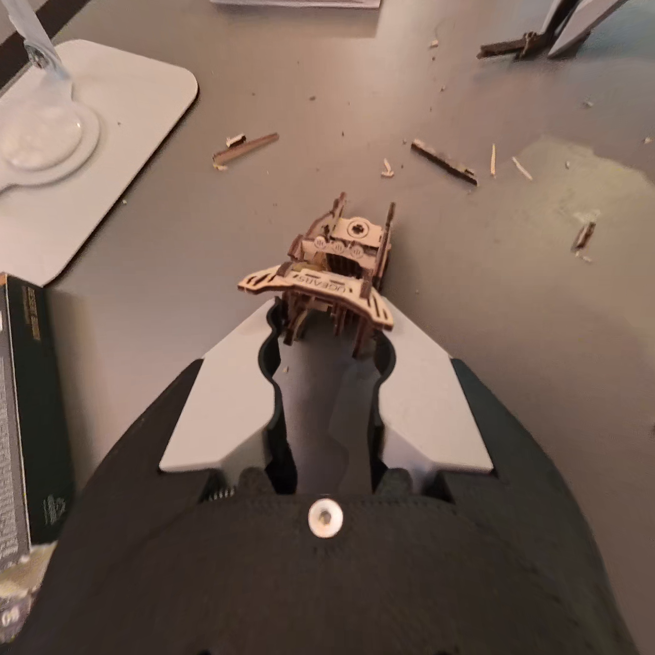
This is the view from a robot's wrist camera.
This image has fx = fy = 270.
Find the depth of the white mat seen at [124, 117]. Answer: 0.226 m
How far is the black box seen at [25, 407] from where the picture was taken? Answer: 0.146 m
I want the depth gap: how far behind pixel [642, 631] is pixel [239, 118]? Answer: 0.101 m
depth of pixel [431, 179] Answer: 0.194 m
Give me the depth of pixel [49, 304]. Answer: 0.187 m
what is distance of the stick seen at [503, 47] to the camera Answer: 0.209 m
Distance between the black box seen at [25, 407] and the white mat seen at [124, 117] please Answer: 0.230 m
Need depth of pixel [12, 6] from the camera. Answer: 0.197 m
